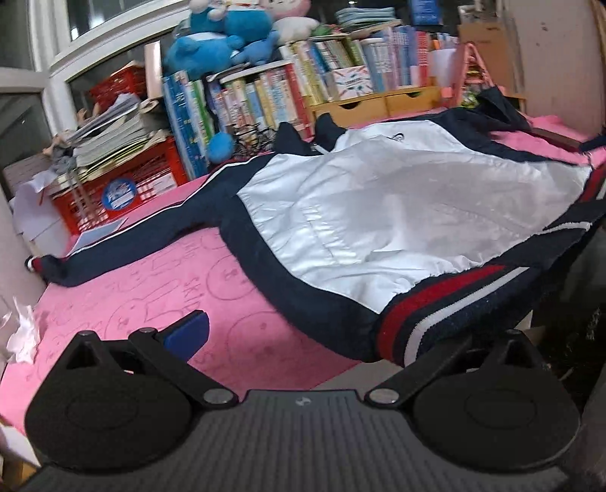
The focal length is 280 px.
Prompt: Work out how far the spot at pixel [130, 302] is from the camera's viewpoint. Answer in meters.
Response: 0.274

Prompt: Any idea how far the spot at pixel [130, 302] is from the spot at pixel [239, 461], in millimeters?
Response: 299

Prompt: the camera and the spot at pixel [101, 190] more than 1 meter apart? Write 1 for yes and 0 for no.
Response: 0

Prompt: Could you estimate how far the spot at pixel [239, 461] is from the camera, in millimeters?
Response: 39

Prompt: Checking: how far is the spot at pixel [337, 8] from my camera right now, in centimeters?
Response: 73.3

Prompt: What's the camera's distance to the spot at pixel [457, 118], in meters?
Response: 0.425

